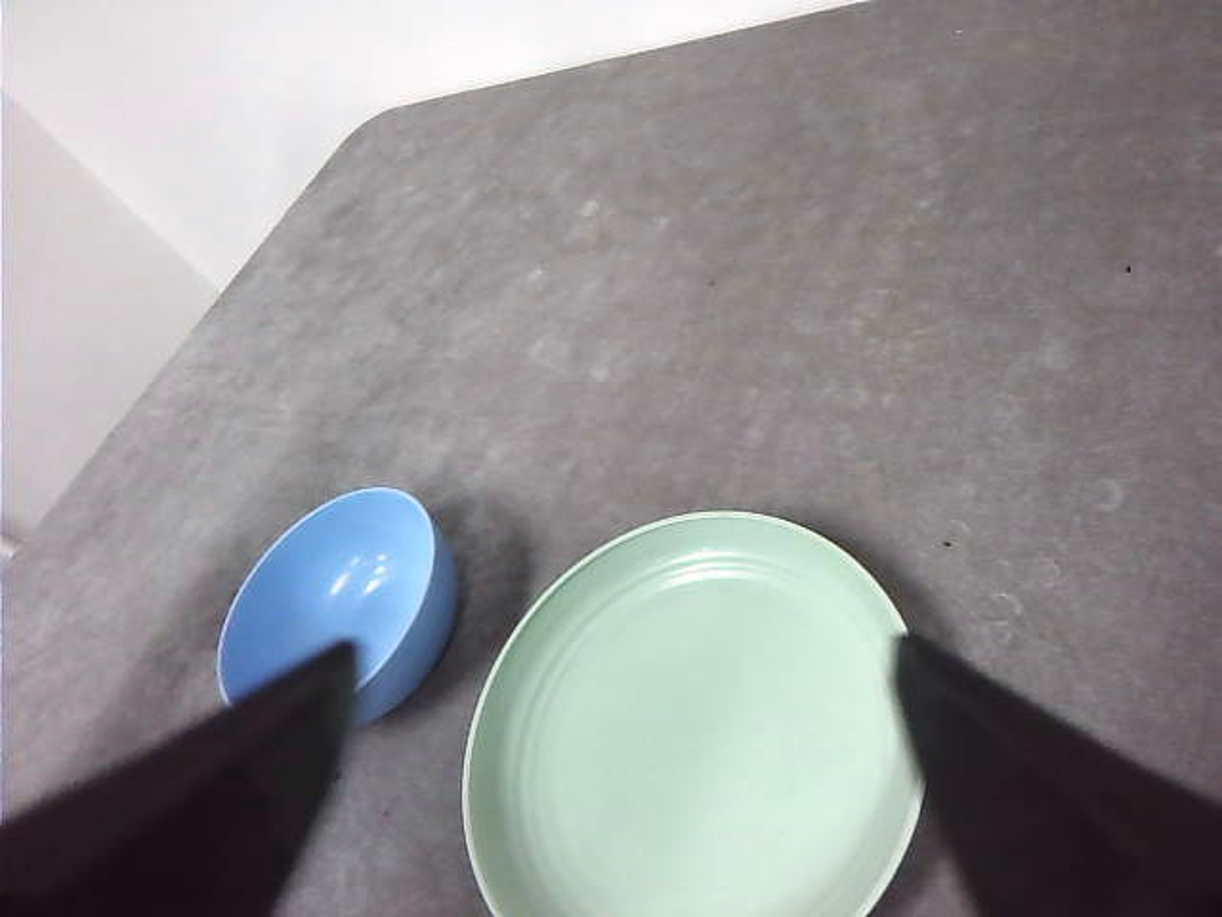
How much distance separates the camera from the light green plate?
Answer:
The light green plate sits about 36.3 cm away.
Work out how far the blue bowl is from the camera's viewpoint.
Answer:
About 50.0 cm.
